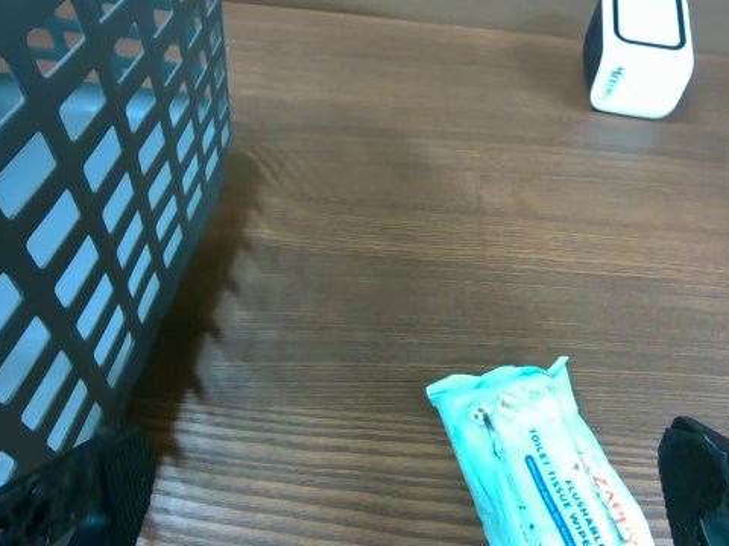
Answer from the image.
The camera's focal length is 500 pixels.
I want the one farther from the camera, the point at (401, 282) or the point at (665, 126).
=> The point at (665, 126)
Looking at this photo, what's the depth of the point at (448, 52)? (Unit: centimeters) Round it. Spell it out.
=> Fifty-four centimetres
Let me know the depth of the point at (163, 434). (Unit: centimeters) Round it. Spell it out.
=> Twenty-seven centimetres
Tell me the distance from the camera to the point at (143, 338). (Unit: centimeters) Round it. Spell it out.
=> Twenty-six centimetres
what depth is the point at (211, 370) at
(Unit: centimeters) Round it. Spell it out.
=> Thirty centimetres
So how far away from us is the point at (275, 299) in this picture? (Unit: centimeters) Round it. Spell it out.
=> Thirty-three centimetres
